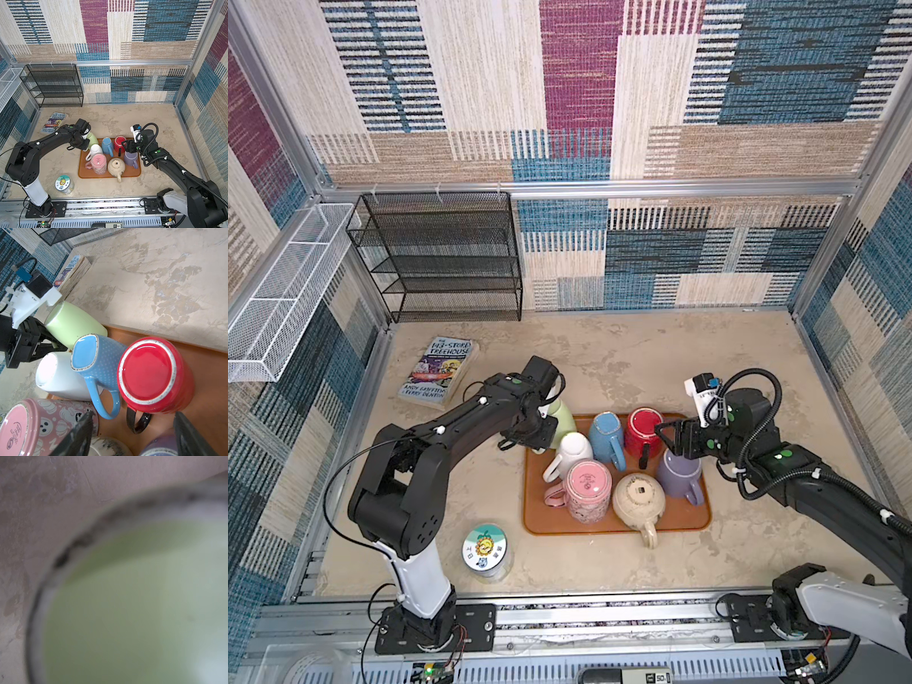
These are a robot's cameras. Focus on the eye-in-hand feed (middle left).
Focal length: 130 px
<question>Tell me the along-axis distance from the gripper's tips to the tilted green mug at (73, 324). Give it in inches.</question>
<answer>7.0 inches</answer>
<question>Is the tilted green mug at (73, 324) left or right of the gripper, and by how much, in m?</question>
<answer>left 0.110 meters</answer>
